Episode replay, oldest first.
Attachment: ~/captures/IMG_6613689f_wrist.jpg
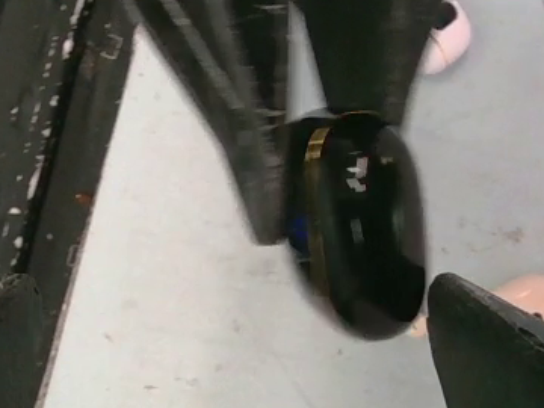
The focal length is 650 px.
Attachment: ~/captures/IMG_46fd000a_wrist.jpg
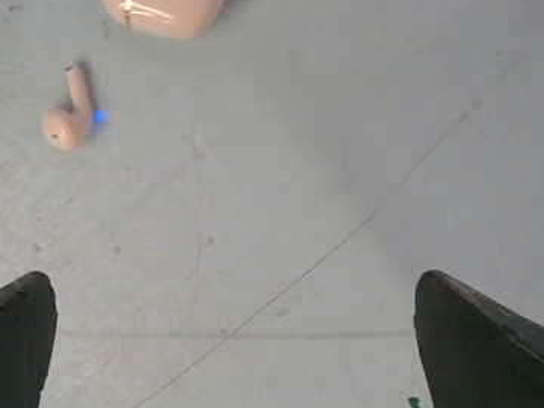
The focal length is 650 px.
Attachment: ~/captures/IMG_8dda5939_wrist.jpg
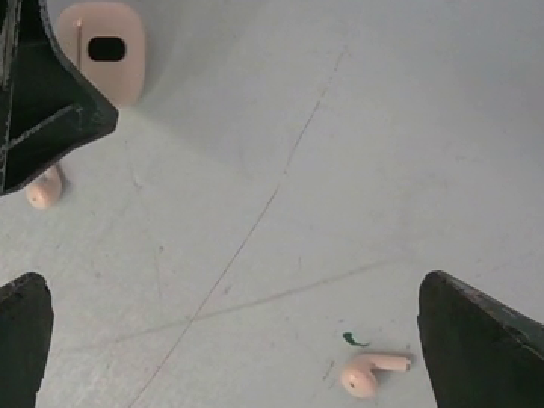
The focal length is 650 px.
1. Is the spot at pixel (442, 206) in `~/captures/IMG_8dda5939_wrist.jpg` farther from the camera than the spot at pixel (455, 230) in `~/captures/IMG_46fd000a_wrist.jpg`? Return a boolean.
true
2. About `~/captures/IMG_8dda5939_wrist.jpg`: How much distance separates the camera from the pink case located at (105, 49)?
33.4cm
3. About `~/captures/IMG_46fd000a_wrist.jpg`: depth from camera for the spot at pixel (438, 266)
24.7cm
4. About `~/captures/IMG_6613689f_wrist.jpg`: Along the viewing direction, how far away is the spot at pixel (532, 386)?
9.6cm
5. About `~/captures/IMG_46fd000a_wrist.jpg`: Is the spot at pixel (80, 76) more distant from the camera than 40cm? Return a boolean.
false
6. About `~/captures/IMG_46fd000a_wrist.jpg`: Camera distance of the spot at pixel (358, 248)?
24.8cm
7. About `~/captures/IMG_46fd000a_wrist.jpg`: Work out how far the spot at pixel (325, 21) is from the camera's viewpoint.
23.9cm
